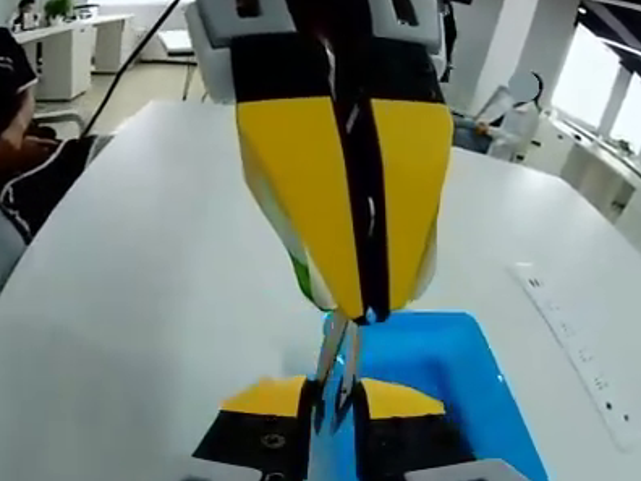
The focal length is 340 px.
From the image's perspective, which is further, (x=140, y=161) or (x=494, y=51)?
(x=494, y=51)

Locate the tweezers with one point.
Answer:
(329, 355)

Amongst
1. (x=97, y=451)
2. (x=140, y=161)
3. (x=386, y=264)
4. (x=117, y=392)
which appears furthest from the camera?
(x=140, y=161)

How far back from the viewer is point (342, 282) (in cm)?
6.5

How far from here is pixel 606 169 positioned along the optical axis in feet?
7.304

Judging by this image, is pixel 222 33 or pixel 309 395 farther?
pixel 309 395

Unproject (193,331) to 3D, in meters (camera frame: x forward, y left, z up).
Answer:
(0.247, 0.099, -0.071)

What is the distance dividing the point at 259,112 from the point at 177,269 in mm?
260

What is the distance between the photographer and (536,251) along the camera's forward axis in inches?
18.42

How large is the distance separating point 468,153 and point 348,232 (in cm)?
84.9

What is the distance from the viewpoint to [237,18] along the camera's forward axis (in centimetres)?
7.2

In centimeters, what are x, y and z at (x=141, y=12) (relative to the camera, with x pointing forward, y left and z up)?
(309.2, 225.4, 276.3)

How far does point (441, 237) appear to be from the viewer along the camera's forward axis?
0.435 metres

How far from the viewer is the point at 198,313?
262mm

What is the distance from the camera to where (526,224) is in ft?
1.764

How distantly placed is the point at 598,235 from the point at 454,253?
0.522 m

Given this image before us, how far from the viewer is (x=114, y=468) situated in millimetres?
146

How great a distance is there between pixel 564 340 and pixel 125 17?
4324 millimetres
